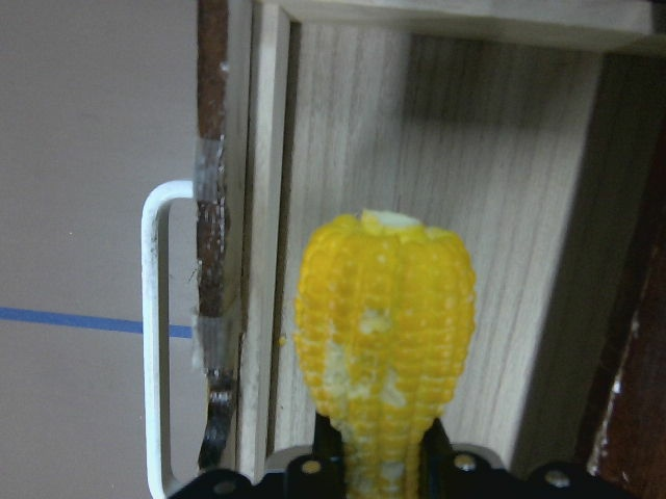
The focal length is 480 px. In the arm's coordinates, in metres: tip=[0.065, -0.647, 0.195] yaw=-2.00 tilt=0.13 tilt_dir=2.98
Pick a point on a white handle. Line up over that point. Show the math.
White handle: at (162, 483)
Going straight down, the gripper lands at: (373, 424)
Gap right in the image: about -0.100 m
Gap up in the image: about -0.077 m
Image right, in the arm's axes = (cos(yaw), sin(yaw)) = (cos(-2.00), sin(-2.00)) = (-0.416, -0.909)
Image up, in the arm's axes = (-sin(yaw), cos(yaw)) = (0.909, -0.416)
Move = gap right * image right + gap up * image up = -0.100 * (-0.416, -0.909) + (-0.077) * (0.909, -0.416) = (-0.028, 0.123) m
New position = tip + move = (0.065, -0.647) + (-0.028, 0.123) = (0.037, -0.524) m
Distance to move = sqrt((-0.028)^2 + 0.123^2) = 0.126 m
Lined up to begin with (within 0.02 m)? 0.126 >= 0.02, so no
